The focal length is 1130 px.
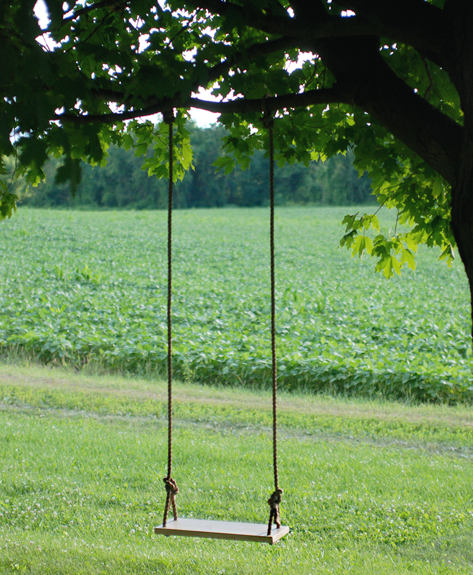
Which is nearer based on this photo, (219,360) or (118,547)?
(118,547)

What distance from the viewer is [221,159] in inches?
332

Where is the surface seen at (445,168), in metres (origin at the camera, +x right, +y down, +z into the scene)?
(0.84, -0.48, 4.52)

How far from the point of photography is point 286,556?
7.73 m

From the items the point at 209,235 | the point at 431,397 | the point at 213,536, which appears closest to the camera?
the point at 213,536

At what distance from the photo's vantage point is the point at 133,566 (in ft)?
24.3

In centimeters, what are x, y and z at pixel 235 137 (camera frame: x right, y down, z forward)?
(-1, -112, 841)

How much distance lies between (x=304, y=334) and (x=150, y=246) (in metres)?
28.7

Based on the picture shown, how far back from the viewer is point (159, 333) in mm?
24531

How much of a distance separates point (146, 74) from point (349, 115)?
373cm

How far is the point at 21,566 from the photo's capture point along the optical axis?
7.32 metres

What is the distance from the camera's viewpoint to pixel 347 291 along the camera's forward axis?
34.0 meters

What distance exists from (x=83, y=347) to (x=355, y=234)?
1467 cm

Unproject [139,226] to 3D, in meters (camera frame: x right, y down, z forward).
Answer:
(-5.93, -3.71, 68.50)

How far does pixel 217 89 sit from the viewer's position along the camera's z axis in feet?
23.8

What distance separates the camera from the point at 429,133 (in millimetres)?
4598

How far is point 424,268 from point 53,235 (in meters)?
19.6

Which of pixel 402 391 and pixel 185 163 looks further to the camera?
pixel 402 391

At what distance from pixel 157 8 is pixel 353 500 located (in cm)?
503

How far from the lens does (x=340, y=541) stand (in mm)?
8234

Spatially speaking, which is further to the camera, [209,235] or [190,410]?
[209,235]

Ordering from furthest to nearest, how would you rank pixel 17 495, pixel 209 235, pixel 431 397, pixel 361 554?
pixel 209 235, pixel 431 397, pixel 17 495, pixel 361 554

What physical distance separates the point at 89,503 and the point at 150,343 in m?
13.5
